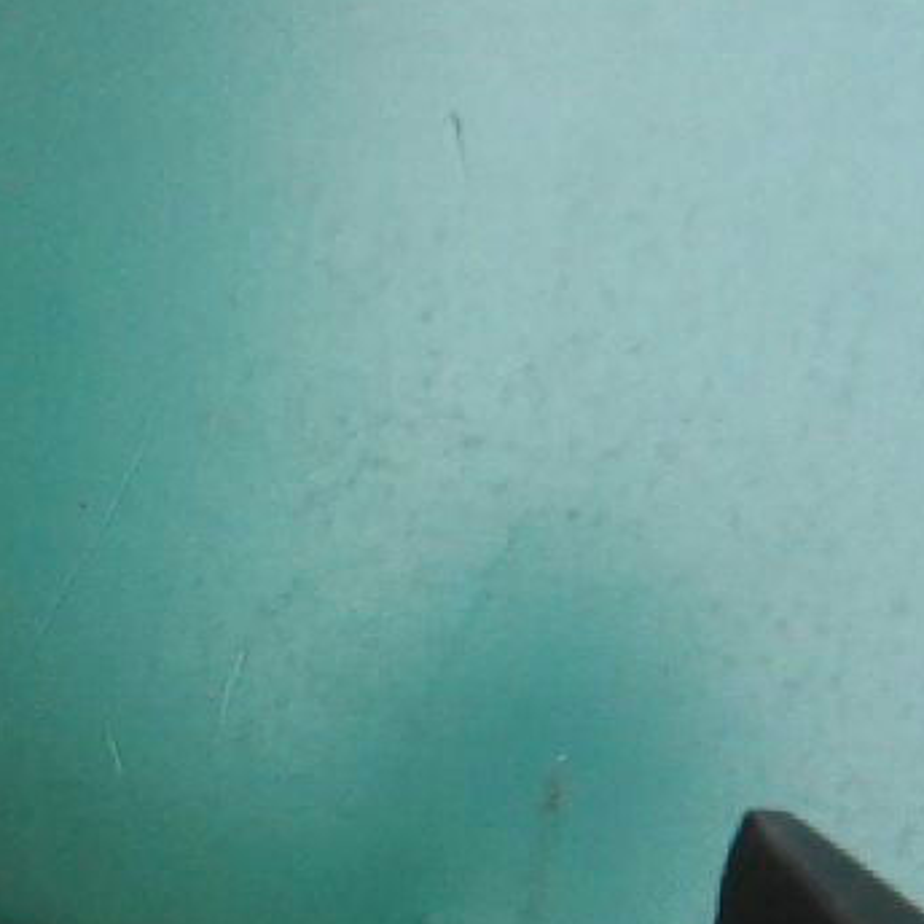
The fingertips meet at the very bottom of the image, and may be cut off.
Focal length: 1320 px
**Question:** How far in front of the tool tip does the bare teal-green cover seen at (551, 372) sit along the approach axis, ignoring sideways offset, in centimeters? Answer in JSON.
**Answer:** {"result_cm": 17.0}

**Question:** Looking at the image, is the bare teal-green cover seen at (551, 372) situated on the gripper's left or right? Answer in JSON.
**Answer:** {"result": "right"}

